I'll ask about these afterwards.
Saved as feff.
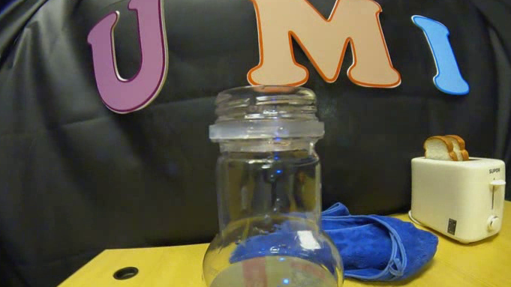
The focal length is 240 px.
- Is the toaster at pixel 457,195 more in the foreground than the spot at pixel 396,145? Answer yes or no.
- yes
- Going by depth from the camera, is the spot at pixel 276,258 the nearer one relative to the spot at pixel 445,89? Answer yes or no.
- yes
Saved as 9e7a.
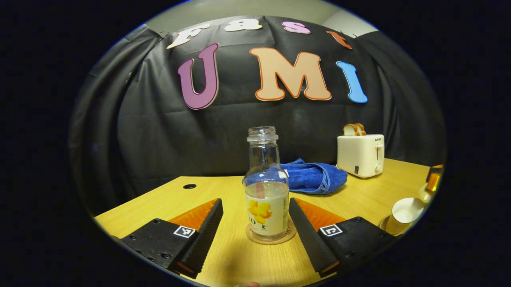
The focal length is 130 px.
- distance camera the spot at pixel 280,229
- around 13.4 cm
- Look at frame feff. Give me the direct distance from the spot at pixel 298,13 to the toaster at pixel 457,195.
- around 50.0 cm
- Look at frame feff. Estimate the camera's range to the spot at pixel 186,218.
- around 44.0 cm
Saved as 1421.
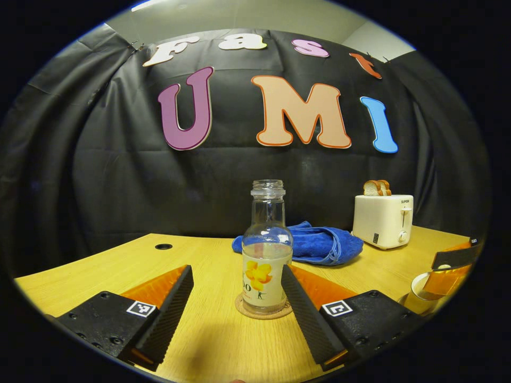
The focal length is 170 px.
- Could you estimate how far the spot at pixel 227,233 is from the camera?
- around 53.0 cm
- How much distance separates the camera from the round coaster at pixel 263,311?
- around 15.5 cm
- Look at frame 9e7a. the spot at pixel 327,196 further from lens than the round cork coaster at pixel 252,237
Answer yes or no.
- yes
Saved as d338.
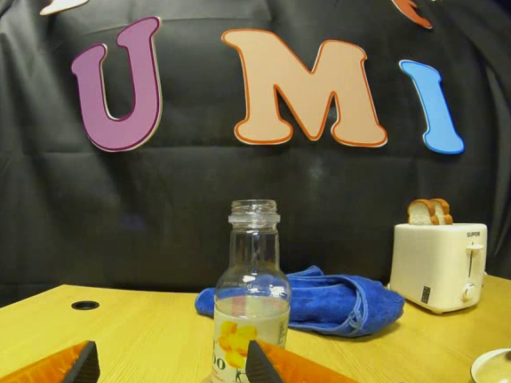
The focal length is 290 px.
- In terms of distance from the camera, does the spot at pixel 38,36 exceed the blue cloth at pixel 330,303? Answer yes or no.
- yes
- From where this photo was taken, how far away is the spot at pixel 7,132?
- around 45.3 cm
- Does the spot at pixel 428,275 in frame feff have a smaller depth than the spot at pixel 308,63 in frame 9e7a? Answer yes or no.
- yes
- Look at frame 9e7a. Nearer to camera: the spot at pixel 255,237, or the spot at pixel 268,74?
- the spot at pixel 255,237
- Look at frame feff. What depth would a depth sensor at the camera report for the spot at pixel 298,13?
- around 44.3 cm
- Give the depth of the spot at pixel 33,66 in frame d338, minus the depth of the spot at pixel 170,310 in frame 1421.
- 41.1 cm
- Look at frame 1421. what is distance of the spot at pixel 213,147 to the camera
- around 50.4 cm
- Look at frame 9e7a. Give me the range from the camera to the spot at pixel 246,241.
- around 14.6 cm
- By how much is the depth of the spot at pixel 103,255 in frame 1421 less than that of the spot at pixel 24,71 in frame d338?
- 19.8 cm
